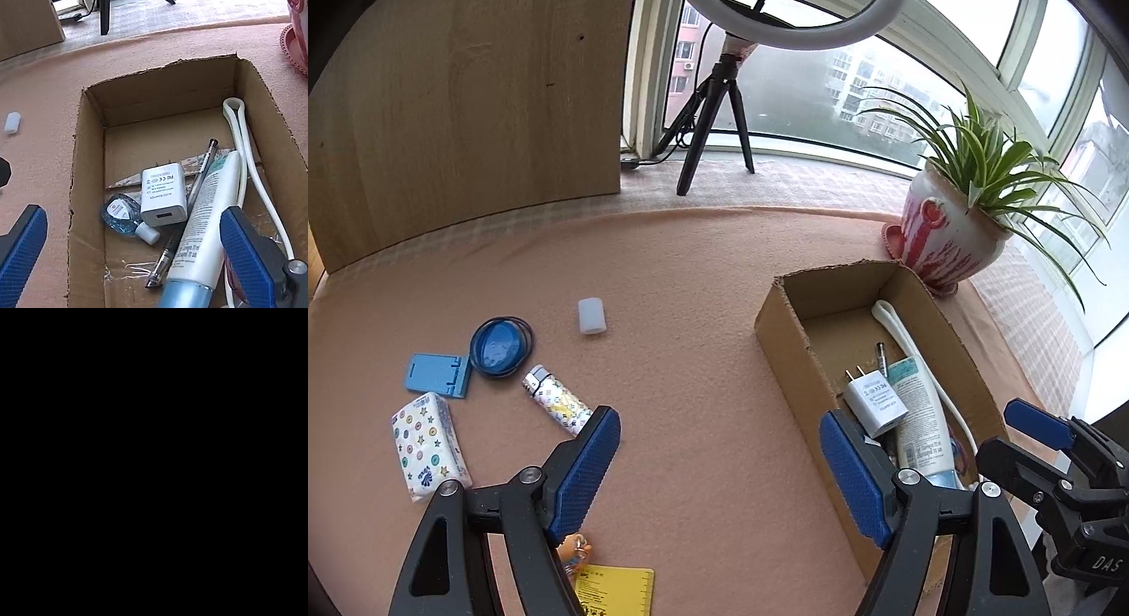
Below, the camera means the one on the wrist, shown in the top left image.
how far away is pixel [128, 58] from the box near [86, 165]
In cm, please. about 20.7 centimeters
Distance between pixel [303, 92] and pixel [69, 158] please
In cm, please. about 28.5 centimeters
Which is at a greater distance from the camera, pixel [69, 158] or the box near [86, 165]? pixel [69, 158]
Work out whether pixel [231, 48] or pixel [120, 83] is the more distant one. pixel [231, 48]
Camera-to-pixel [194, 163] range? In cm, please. about 26.4 centimeters
